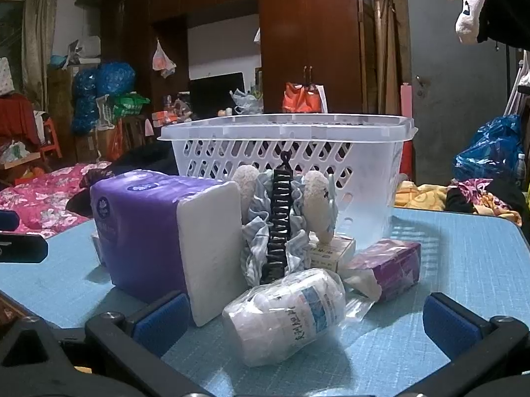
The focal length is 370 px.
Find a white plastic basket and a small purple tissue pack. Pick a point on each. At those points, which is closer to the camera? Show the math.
White plastic basket: pixel (359, 148), depth ~ 32.3 cm
Small purple tissue pack: pixel (386, 268), depth ~ 26.8 cm
Depths: 26.8 < 32.3
Answer: small purple tissue pack
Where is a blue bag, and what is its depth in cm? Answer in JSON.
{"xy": [491, 154], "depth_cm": 145.2}
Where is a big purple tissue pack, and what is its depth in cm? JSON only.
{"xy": [169, 232], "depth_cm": 22.5}
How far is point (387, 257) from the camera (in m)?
0.279
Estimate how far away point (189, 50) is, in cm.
331.6
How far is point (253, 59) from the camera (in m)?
3.103
